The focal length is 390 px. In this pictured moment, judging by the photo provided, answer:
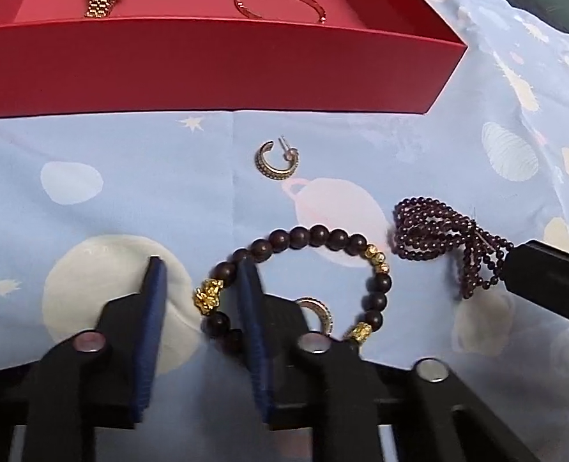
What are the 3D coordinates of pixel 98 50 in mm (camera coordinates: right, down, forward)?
(-67, -65, 121)

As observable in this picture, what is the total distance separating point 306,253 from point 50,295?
0.298ft

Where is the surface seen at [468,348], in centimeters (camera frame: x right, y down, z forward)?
(7.7, 5.0, 14.5)

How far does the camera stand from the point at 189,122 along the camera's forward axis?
0.523 feet

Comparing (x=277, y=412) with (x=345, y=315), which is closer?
(x=277, y=412)

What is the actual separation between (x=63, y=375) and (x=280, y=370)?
0.144 ft

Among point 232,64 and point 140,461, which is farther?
point 232,64

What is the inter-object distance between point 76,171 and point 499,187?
0.212 m

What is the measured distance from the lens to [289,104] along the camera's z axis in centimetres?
17.6

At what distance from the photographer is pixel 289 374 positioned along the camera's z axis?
0.262ft

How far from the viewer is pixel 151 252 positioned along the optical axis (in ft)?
0.419

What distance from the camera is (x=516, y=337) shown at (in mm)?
155

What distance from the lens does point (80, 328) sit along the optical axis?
0.355ft

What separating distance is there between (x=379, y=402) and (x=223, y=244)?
8.2 centimetres

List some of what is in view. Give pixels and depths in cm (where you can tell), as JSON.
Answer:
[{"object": "red tray", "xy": [200, 78], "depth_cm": 14.8}, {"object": "purple bead strand", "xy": [442, 243]}, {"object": "thin bangle", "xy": [278, 1]}, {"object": "dark bead bracelet", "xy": [318, 260]}, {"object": "hoop earring", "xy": [271, 159]}]

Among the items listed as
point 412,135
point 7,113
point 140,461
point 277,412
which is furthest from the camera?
point 412,135

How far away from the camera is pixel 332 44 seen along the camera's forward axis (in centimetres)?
14.9

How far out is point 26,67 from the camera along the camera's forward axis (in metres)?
0.116
